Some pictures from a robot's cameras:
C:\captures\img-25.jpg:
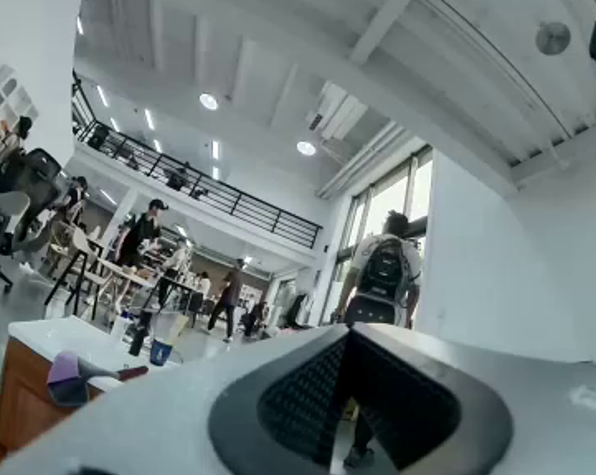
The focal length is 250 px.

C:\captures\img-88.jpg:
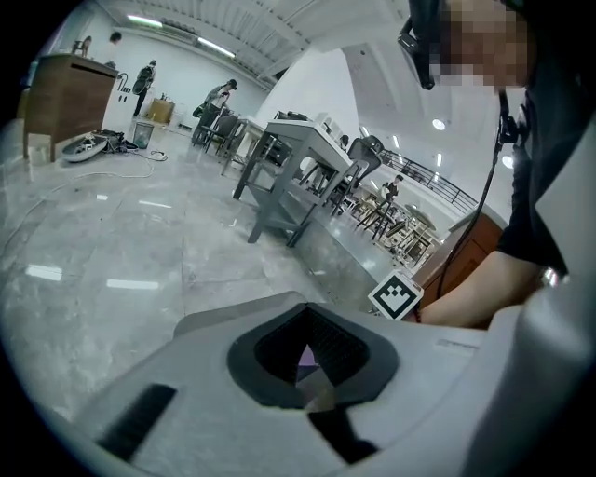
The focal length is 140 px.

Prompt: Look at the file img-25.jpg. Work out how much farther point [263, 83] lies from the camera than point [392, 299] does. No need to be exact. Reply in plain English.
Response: Around 4.4 meters, I think.

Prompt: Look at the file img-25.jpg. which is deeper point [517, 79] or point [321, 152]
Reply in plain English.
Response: Point [321, 152] is farther.

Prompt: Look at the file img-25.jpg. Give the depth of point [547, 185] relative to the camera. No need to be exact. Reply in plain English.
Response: Its depth is about 1.5 meters.

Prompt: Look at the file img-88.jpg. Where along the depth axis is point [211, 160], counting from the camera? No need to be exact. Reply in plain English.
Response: 1.9 meters or so.

